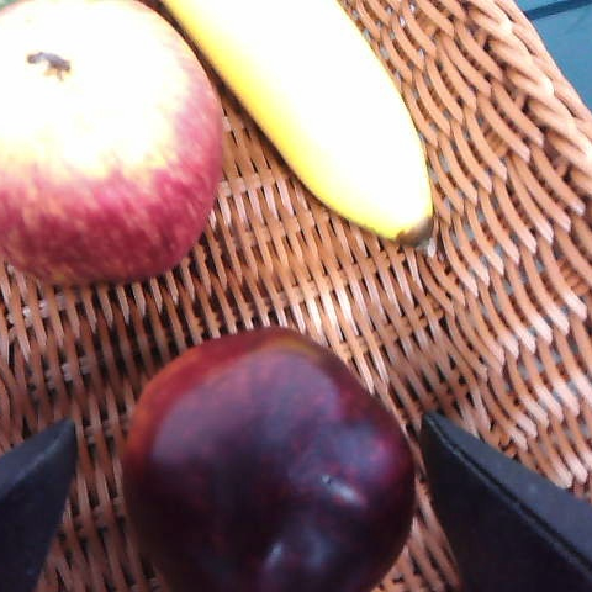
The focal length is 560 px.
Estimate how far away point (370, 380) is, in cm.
17.1
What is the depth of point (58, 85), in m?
0.122
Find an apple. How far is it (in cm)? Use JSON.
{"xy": [75, 136], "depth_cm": 12.1}
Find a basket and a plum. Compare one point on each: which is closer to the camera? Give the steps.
Basket: at (539, 247), depth ≈ 14.6 cm
Plum: at (267, 464), depth ≈ 10.2 cm
Comparison: 10.2 < 14.6
Answer: plum
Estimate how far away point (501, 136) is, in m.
0.149
